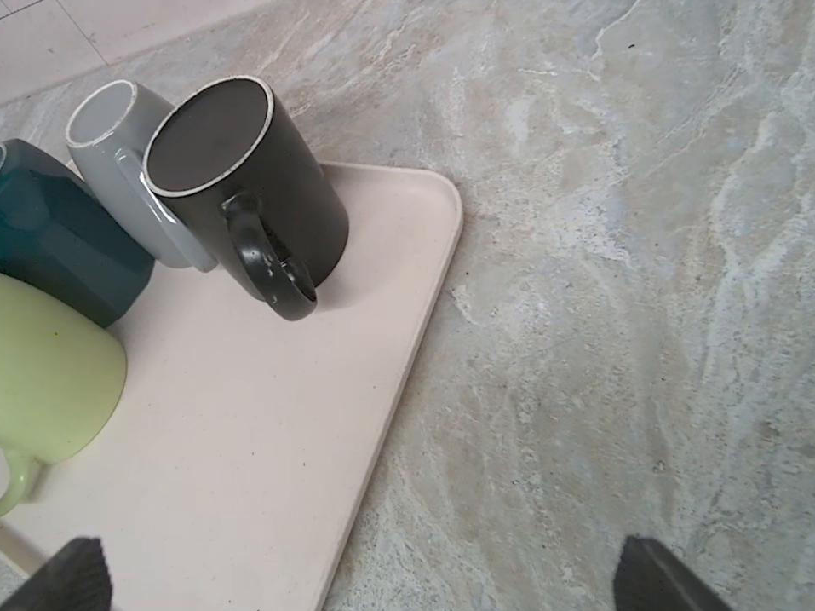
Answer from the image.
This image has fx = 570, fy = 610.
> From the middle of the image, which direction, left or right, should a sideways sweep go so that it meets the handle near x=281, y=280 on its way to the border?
left
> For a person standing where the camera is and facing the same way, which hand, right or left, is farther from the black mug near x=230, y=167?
right
